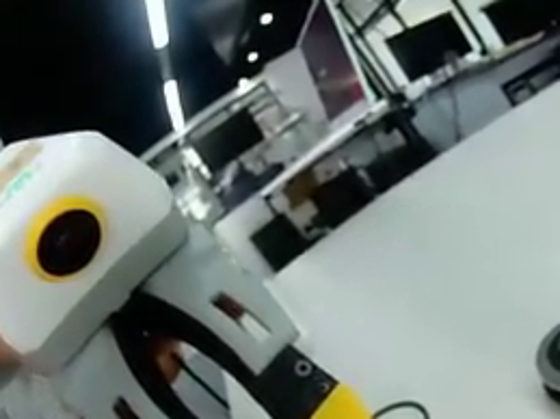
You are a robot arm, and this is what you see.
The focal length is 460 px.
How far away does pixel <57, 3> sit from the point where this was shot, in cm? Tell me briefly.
Along the camera's viewing axis, pixel <57, 3> is 250.6 cm out.
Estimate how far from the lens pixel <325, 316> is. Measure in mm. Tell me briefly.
Pixel <325, 316> appears at a camera distance of 380 mm.
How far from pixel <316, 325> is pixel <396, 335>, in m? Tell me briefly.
The vector from pixel <396, 335> to pixel <316, 325> has a length of 0.110 m.
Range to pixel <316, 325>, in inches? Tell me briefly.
Along the camera's viewing axis, pixel <316, 325> is 14.7 in out.
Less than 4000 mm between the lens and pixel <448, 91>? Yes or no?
Yes
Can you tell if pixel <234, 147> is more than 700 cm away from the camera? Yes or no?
No
